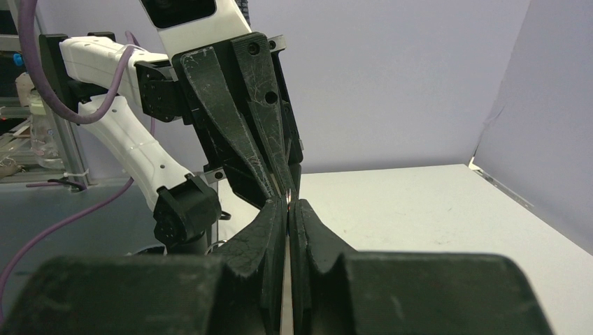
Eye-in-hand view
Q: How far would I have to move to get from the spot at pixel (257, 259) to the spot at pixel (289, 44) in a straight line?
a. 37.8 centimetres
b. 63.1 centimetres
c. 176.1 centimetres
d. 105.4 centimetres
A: b. 63.1 centimetres
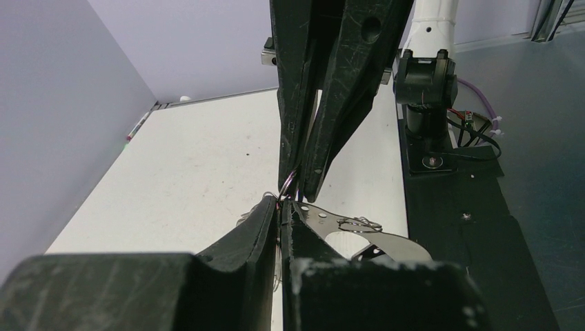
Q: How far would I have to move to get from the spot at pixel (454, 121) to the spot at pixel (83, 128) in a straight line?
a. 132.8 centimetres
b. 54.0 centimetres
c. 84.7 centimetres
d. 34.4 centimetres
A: c. 84.7 centimetres
